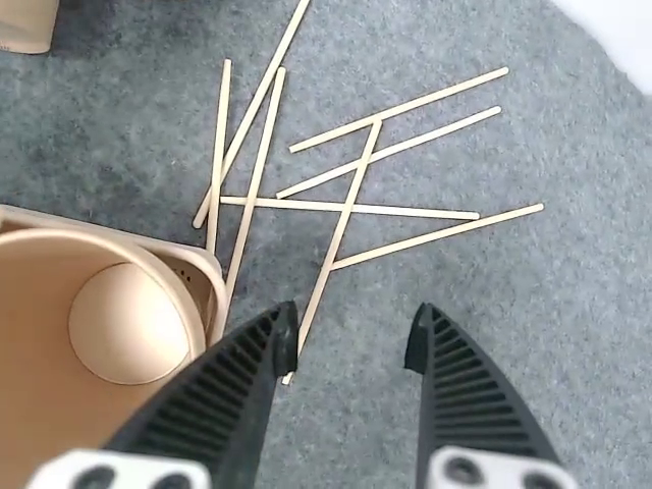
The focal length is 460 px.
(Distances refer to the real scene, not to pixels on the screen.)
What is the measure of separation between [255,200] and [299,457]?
0.572ft

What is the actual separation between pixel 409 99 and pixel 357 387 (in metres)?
0.212

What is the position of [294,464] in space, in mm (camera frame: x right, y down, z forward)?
(-26, 144, 306)

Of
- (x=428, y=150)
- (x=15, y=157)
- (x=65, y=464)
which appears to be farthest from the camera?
(x=428, y=150)

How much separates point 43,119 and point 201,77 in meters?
0.098

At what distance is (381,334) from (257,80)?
196mm

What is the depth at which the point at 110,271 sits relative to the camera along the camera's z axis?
0.272m

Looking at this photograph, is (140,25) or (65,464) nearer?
(65,464)

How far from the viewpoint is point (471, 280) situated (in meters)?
0.347

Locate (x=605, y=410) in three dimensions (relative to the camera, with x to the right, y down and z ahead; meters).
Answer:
(0.220, 0.132, 0.372)

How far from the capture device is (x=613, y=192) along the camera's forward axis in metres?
0.387

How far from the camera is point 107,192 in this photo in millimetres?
284

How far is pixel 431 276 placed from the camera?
33.9 centimetres

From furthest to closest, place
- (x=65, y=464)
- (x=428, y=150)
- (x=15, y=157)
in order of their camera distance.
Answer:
1. (x=428, y=150)
2. (x=15, y=157)
3. (x=65, y=464)

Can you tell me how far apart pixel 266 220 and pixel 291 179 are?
0.109 feet

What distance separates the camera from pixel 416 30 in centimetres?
34.7

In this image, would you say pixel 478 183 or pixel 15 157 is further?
pixel 478 183

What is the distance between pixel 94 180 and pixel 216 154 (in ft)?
0.246

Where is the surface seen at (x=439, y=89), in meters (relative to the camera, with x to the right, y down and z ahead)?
(0.080, -0.120, 0.349)

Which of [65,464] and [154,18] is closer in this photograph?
[65,464]

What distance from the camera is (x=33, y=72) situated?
0.277 meters

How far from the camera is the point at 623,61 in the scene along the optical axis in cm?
39.7

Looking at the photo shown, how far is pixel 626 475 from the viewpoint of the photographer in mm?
375
